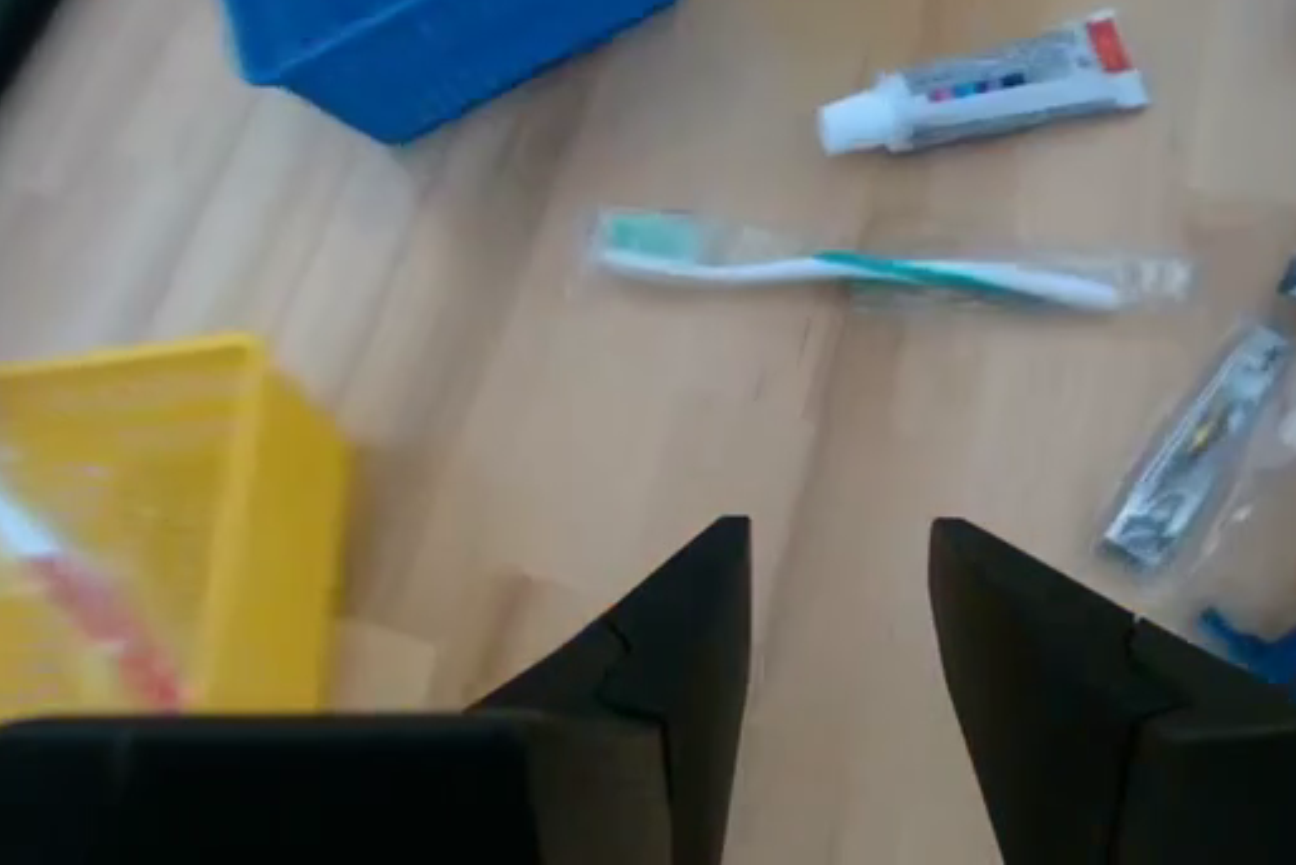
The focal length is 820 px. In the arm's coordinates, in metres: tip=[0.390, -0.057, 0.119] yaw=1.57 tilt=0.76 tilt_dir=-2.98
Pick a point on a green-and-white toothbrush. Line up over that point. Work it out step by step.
Green-and-white toothbrush: at (891, 266)
Going straight down, the gripper lands at: (883, 662)
Gap right in the image ≈ 0.010 m
Gap up in the image ≈ 0.113 m
Image right, in the arm's axes = (cos(yaw), sin(yaw)) = (cos(1.57), sin(1.57)) = (0.001, 1.000)
Image up, in the arm's axes = (-sin(yaw), cos(yaw)) = (-1.000, 0.001)
Move = gap right * image right + gap up * image up = 0.010 * (0.001, 1.000) + 0.113 * (-1.000, 0.001) = (-0.113, 0.010) m
Goal = tip + move = (0.390, -0.057) + (-0.113, 0.010) = (0.277, -0.047) m
Distance to move = sqrt((-0.113)^2 + 0.010^2) = 0.113 m
Already lined up (within 0.02 m)? 0.113 >= 0.02, so no
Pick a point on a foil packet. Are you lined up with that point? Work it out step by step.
Foil packet: at (1209, 437)
Going straight down, the gripper lands at: (883, 662)
Gap right in the image ≈ 0.092 m
Gap up in the image ≈ 0.056 m
Image right, in the arm's axes = (cos(yaw), sin(yaw)) = (cos(1.57), sin(1.57)) = (0.001, 1.000)
Image up, in the arm's axes = (-sin(yaw), cos(yaw)) = (-1.000, 0.001)
Move = gap right * image right + gap up * image up = 0.092 * (0.001, 1.000) + 0.056 * (-1.000, 0.001) = (-0.056, 0.092) m
Goal = tip + move = (0.390, -0.057) + (-0.056, 0.092) = (0.334, 0.035) m
Distance to move = sqrt((-0.056)^2 + 0.092^2) = 0.108 m
Lined up (within 0.02 m)? 0.108 >= 0.02, so no
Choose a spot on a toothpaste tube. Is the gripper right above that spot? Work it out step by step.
Toothpaste tube: at (982, 89)
Going straight down, the gripper lands at: (883, 662)
Gap right in the image ≈ 0.041 m
Gap up in the image ≈ 0.163 m
Image right, in the arm's axes = (cos(yaw), sin(yaw)) = (cos(1.57), sin(1.57)) = (0.001, 1.000)
Image up, in the arm's axes = (-sin(yaw), cos(yaw)) = (-1.000, 0.001)
Move = gap right * image right + gap up * image up = 0.041 * (0.001, 1.000) + 0.163 * (-1.000, 0.001) = (-0.163, 0.041) m
Goal = tip + move = (0.390, -0.057) + (-0.163, 0.041) = (0.227, -0.016) m
Distance to move = sqrt((-0.163)^2 + 0.041^2) = 0.168 m
Lined up (within 0.02 m)? 0.168 >= 0.02, so no
